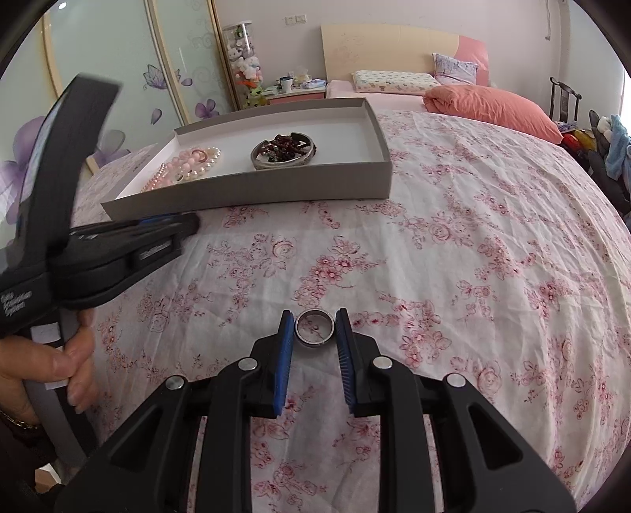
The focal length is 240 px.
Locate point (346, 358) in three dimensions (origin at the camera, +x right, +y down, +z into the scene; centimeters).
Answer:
(1.2, 3.7, 8.2)

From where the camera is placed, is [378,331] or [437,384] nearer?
[437,384]

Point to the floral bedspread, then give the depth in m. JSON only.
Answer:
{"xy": [454, 245], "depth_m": 0.153}

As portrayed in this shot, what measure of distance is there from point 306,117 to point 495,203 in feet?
0.911

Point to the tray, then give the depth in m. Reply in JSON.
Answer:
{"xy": [252, 193], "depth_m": 0.194}

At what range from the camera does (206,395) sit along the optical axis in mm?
63

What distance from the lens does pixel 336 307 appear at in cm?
13.7

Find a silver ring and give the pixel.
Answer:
[314,328]

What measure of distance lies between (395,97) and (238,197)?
1575 millimetres

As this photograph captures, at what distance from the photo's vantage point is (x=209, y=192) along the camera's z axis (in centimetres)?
19.4

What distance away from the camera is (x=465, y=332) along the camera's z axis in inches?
4.48

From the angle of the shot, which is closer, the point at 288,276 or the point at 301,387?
the point at 301,387

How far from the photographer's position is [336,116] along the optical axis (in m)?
0.311

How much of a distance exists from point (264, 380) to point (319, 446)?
56 mm

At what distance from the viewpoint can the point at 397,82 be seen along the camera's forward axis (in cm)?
131.4

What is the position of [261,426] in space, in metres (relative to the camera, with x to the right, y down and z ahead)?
(-0.026, 0.084, 0.096)

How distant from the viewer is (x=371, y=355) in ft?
0.264

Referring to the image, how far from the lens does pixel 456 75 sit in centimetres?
132.7

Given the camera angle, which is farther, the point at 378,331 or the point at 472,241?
the point at 472,241

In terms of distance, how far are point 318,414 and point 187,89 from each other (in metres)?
1.872
